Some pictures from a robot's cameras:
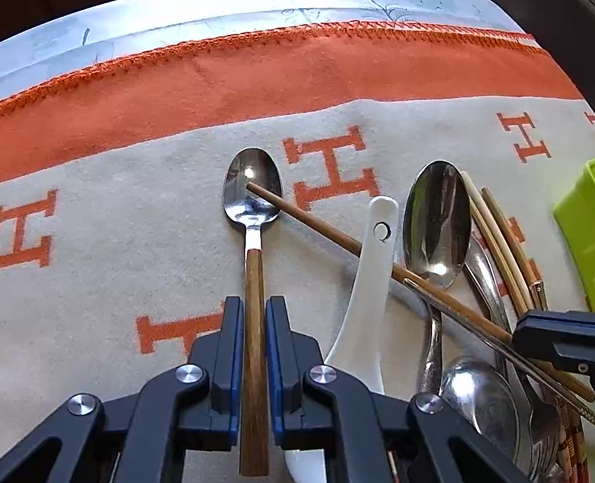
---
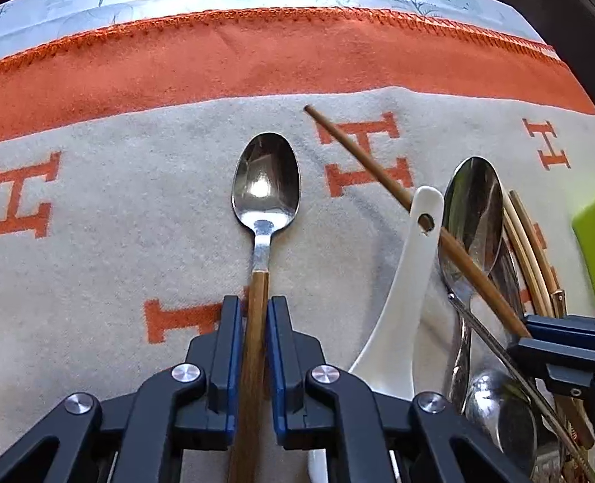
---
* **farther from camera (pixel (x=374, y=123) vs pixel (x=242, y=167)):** pixel (x=374, y=123)
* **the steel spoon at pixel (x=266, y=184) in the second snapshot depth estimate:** 146 millimetres
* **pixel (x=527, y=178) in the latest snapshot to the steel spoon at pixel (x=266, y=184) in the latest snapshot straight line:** 174 millimetres
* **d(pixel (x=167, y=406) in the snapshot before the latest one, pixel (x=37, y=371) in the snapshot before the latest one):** 107 millimetres
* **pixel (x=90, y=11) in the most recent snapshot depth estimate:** 182 millimetres
